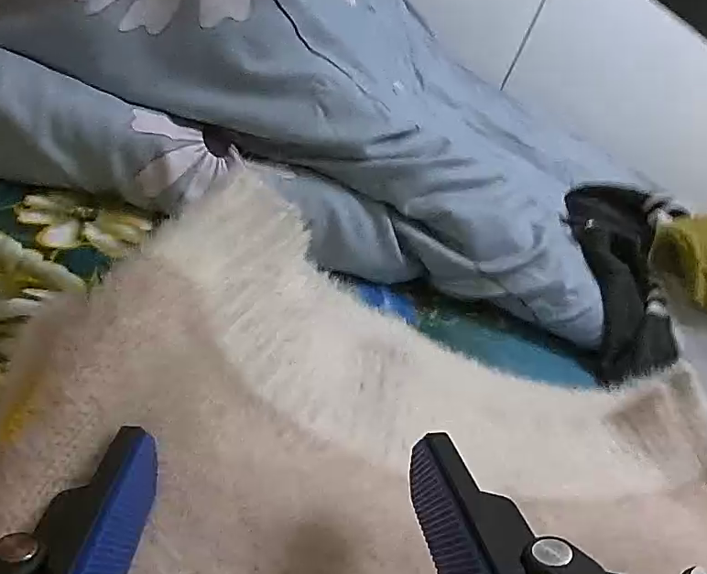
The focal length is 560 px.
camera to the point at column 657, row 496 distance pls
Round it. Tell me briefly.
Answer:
The camera is 0.21 m from the point at column 657, row 496.
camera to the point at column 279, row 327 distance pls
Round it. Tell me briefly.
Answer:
The camera is 0.17 m from the point at column 279, row 327.
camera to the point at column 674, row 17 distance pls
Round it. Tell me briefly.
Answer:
The camera is 1.50 m from the point at column 674, row 17.
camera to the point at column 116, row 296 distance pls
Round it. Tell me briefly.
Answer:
The camera is 0.13 m from the point at column 116, row 296.
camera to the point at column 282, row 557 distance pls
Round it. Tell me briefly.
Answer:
The camera is 0.12 m from the point at column 282, row 557.
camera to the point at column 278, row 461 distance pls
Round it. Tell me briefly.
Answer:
The camera is 0.14 m from the point at column 278, row 461.
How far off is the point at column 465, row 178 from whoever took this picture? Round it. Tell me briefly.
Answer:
Estimated at 0.44 m.
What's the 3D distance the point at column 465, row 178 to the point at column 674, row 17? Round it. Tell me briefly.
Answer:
The distance is about 1.67 m.
